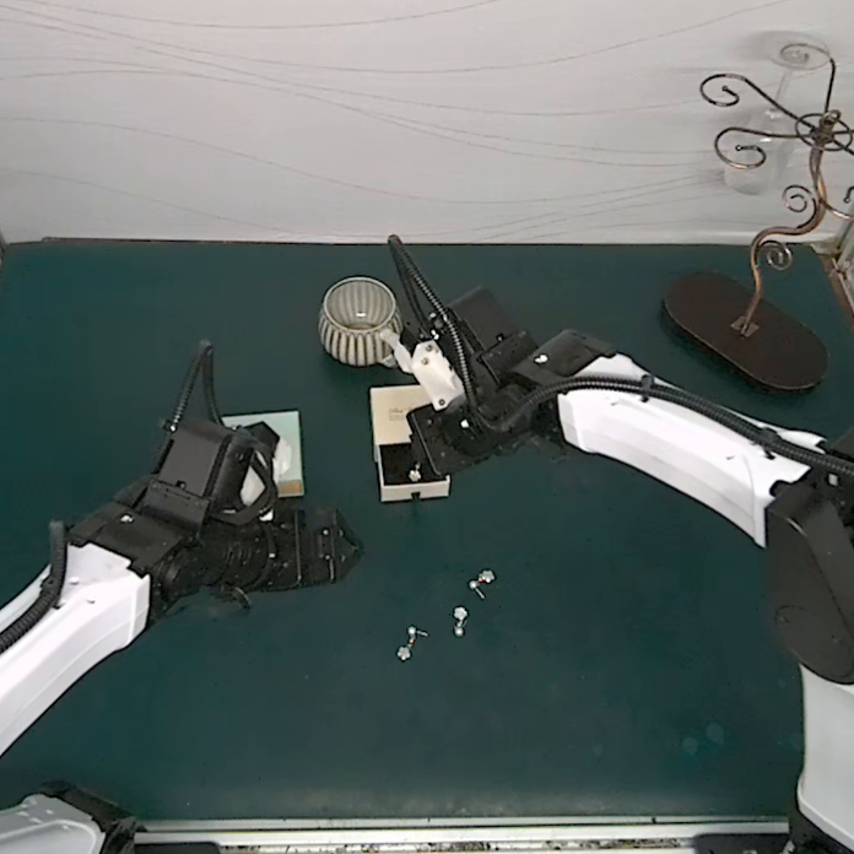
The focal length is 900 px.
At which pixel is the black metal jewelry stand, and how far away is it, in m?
(774, 350), 1.126 m
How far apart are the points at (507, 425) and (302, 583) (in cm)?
21.9
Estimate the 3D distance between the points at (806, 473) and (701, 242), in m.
0.838
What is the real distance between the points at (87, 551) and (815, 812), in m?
0.552
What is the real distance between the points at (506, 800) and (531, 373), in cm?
40.4
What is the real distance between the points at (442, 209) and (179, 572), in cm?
71.3
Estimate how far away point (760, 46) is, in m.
0.985
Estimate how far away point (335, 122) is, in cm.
116.6
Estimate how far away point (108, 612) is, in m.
0.551
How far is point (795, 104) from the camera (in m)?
0.954
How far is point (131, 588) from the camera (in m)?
0.570
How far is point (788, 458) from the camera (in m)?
0.544
